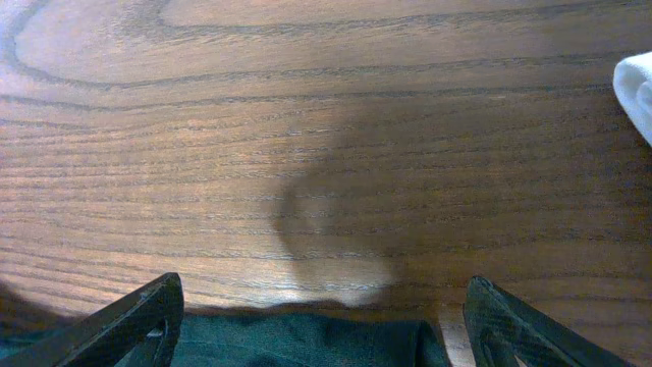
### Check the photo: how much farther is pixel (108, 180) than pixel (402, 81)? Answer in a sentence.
Pixel (108, 180) is more remote from the camera than pixel (402, 81) by 4.0cm.

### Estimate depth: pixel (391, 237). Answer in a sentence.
In camera coordinates, pixel (391, 237) has a depth of 11.9cm.

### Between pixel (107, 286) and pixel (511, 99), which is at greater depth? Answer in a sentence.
Between pixel (107, 286) and pixel (511, 99), the object deeper in the scene is pixel (107, 286).

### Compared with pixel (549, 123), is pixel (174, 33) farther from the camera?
yes

